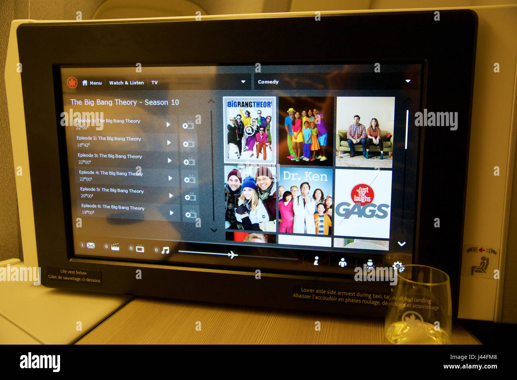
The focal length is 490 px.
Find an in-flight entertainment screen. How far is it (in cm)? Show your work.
Location: (244, 165)
Endpoints: (68, 159), (417, 170)
Apparent span = √((417 - 68)² + (170 - 159)²) = 349 px
True span ≈ 40.9 cm
Distance = focal length × true span / apparent span = 490 × 40.9 / 349 = 57.4 cm
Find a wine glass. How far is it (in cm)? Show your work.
Location: (419, 307)
Endpoints: (413, 344), (426, 266)
Apparent span = √((426 - 413)² + (344 - 266)²) = 79 px
True span ≈ 7.9 cm
Distance = focal length × true span / apparent span = 490 × 7.9 / 79 = 49.0 cm
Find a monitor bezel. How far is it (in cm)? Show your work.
Location: (237, 283)
Endpoints: (29, 156), (470, 115)
Apparent span = √((470 - 29)² + (156 - 115)²) = 443 px
True span ≈ 52.2 cm
Distance = focal length × true span / apparent span = 490 × 52.2 / 443 = 57.7 cm
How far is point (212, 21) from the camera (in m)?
0.551
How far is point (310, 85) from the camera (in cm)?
54.6
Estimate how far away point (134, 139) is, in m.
0.590
